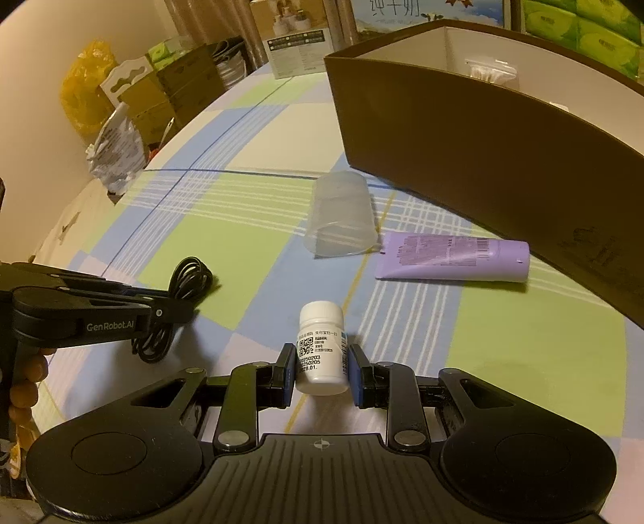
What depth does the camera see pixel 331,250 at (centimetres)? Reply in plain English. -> The camera sees pixel 331,250 at a depth of 23.7 cm.
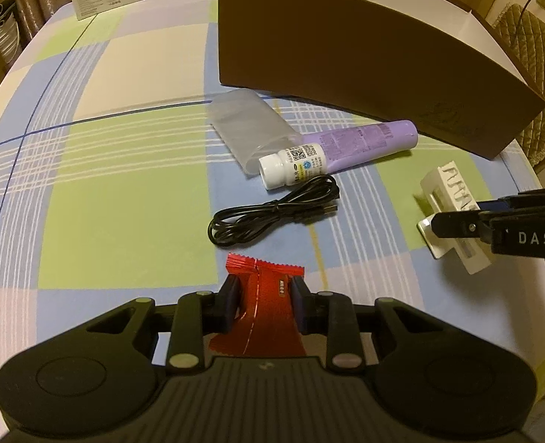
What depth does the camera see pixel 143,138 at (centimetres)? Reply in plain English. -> The camera sees pixel 143,138 at a depth of 22.1 cm.
